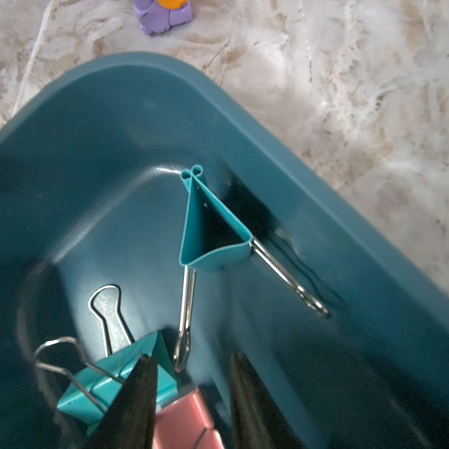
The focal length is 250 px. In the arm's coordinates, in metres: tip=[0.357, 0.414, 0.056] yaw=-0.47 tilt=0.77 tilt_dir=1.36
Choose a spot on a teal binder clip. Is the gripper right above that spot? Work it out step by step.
Teal binder clip: at (85, 401)
Spot straight below the gripper: (209, 352)
Error right in the image ≈ -0.054 m
Error up in the image ≈ -0.020 m
Image right, in the arm's axes = (cos(yaw), sin(yaw)) = (cos(-0.47), sin(-0.47)) = (0.892, -0.453)
Image up, in the arm's axes = (-sin(yaw), cos(yaw)) = (0.453, 0.892)
Move = error right × image right + error up × image up = -0.054 × (0.892, -0.453) + (-0.020) × (0.453, 0.892) = (-0.057, 0.007) m
Target = tip + move = (0.357, 0.414) + (-0.057, 0.007) = (0.300, 0.421) m
Distance to move = √((-0.057)² + 0.007²) = 0.057 m
Lined up (within 0.02 m)? 0.057 ≥ 0.02, so no
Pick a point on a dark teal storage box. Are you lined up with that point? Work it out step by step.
Dark teal storage box: at (394, 375)
Spot straight below the gripper: (209, 352)
Error right in the image ≈ 0.074 m
Error up in the image ≈ -0.003 m
Image right, in the arm's axes = (cos(yaw), sin(yaw)) = (cos(-0.47), sin(-0.47)) = (0.892, -0.453)
Image up, in the arm's axes = (-sin(yaw), cos(yaw)) = (0.453, 0.892)
Move = error right × image right + error up × image up = 0.074 × (0.892, -0.453) + (-0.003) × (0.453, 0.892) = (0.065, -0.036) m
Target = tip + move = (0.357, 0.414) + (0.065, -0.036) = (0.422, 0.378) m
Distance to move = √(0.065² + (-0.036)²) = 0.074 m
Lined up (within 0.02 m)? 0.074 ≥ 0.02, so no
